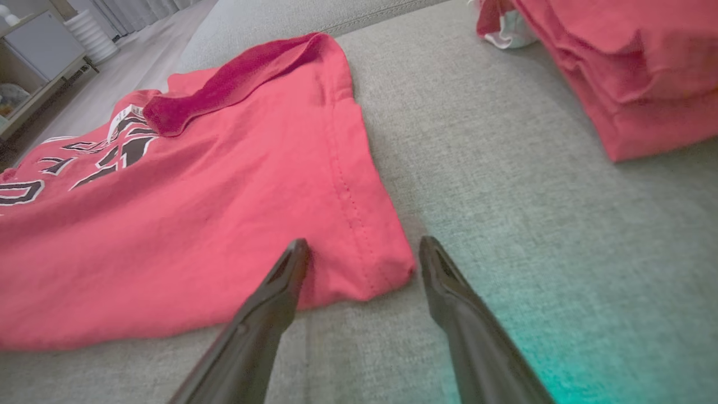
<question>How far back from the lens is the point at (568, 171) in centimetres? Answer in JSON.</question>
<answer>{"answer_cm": 10.1}</answer>
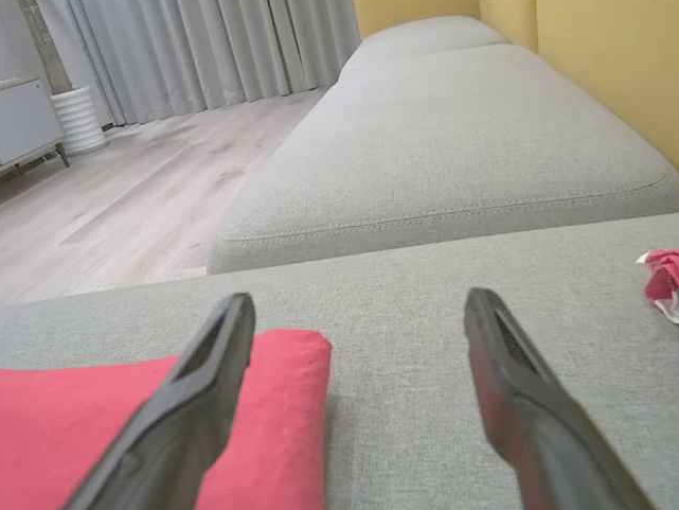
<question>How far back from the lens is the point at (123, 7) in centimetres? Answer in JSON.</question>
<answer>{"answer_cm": 352.9}</answer>
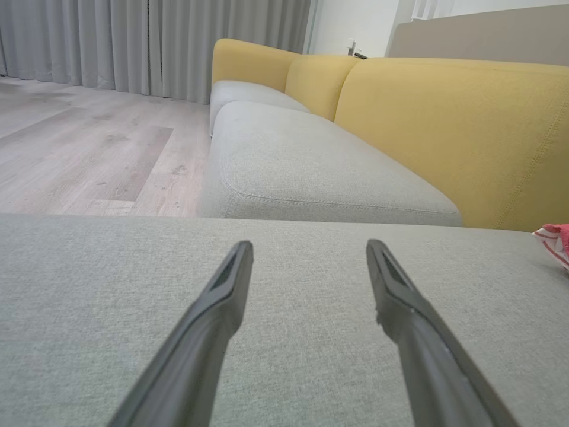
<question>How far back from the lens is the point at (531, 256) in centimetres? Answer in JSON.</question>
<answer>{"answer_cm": 36.1}</answer>
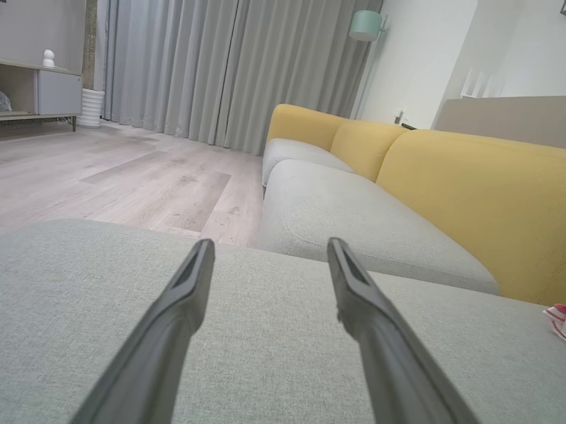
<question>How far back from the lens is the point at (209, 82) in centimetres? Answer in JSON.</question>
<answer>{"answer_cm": 337.1}</answer>
